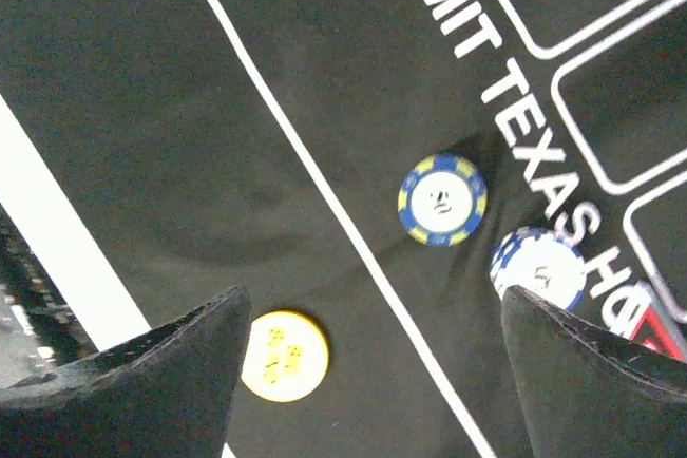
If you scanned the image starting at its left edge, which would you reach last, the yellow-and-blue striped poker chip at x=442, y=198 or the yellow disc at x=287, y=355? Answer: the yellow-and-blue striped poker chip
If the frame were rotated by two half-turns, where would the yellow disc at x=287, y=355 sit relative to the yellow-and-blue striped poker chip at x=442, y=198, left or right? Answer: left
